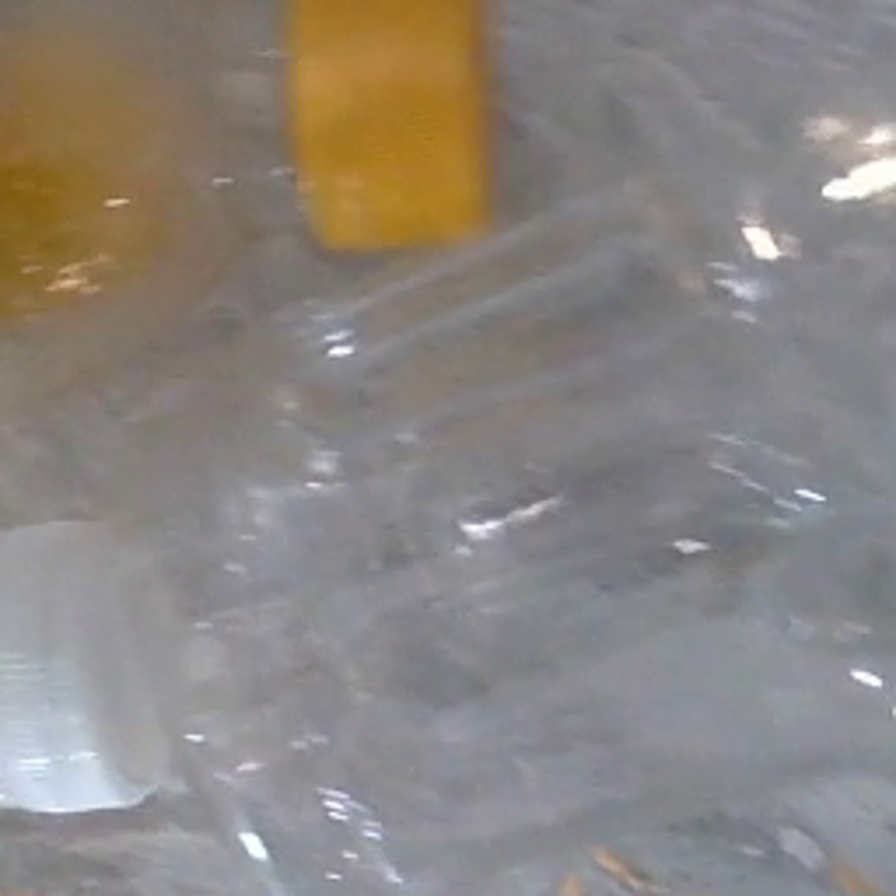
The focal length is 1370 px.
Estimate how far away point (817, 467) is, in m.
0.162
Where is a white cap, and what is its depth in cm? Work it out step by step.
Location: (54, 638)
Edges: (52, 526), (52, 813)
Size in the image = 813 − 526 = 287 px
Actual size ≈ 3.2 cm
Distance = focal length × actual size / size in the image = 1370 × 3.2 / 287 = 15.3 cm
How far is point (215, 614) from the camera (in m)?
0.182
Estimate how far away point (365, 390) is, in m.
0.174
